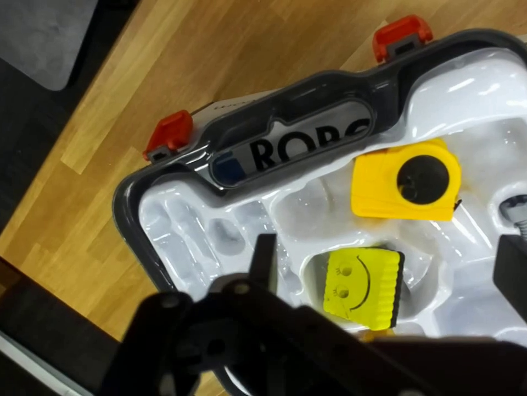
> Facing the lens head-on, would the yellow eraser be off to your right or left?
left
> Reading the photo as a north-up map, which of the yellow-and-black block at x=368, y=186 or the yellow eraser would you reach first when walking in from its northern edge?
the yellow-and-black block
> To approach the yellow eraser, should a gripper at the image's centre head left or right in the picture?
right
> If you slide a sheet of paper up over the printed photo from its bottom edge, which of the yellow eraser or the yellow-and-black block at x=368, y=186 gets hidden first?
the yellow eraser
